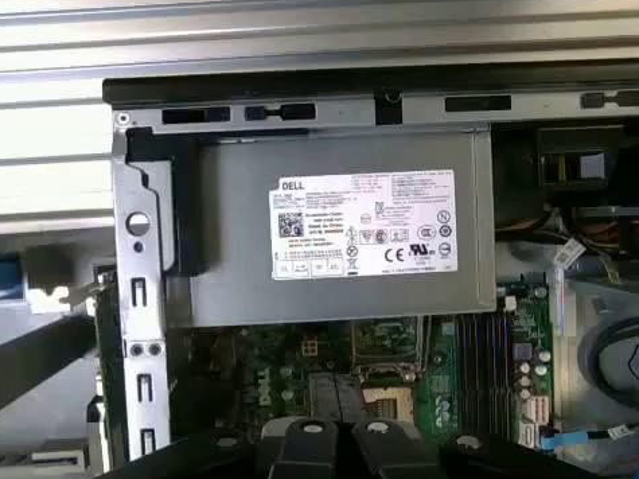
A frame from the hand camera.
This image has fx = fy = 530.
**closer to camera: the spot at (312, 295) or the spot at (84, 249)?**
That would be the spot at (312, 295).

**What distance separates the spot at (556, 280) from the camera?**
383 mm from the camera.

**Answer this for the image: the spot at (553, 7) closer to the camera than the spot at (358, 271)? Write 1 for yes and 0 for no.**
0

